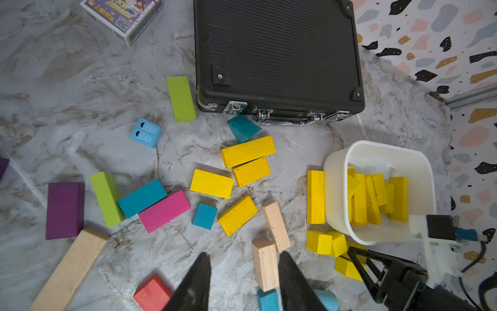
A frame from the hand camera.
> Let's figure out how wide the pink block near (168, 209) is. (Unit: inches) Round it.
About 1 in across.
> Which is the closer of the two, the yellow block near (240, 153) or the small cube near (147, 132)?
The small cube is nearer the lens.
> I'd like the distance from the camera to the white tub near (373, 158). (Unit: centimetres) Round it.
About 39 cm.
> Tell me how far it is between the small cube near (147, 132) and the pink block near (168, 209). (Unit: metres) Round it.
My estimate is 0.10 m.
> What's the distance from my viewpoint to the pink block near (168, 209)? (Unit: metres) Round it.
That's 0.24 m.
